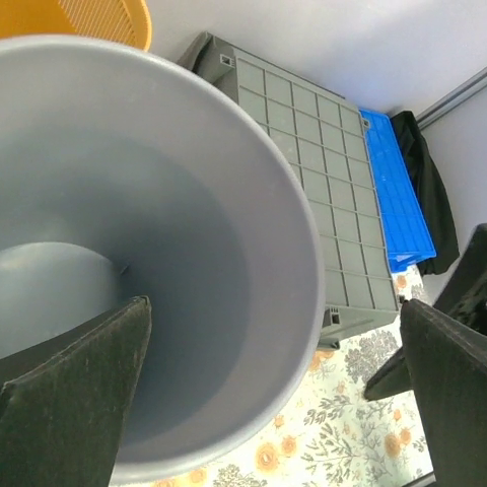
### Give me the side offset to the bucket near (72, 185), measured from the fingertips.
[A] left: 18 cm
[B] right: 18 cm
[A] left: 18 cm

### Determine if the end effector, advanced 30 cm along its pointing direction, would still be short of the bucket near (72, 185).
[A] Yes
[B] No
[B] No

